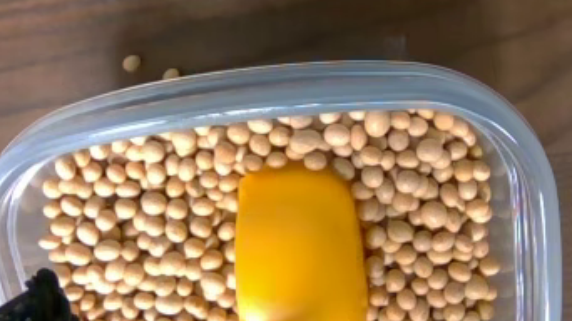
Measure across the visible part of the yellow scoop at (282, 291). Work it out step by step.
True span ≈ 3.7 cm
Opposite edges: (238, 292), (365, 290)
Apparent span = √((365 - 238)² + (292 - 290)²) = 127 px
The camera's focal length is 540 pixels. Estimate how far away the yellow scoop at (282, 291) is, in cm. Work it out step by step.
Depth = focal length × true span / apparent span = 540 × 3.7 / 127 = 15.7 cm
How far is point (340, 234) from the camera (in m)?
0.16
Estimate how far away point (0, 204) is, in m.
0.14
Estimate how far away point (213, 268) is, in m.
0.16
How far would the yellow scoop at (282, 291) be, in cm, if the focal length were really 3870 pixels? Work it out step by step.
Depth = focal length × true span / apparent span = 3870 × 3.7 / 127 = 112.7 cm
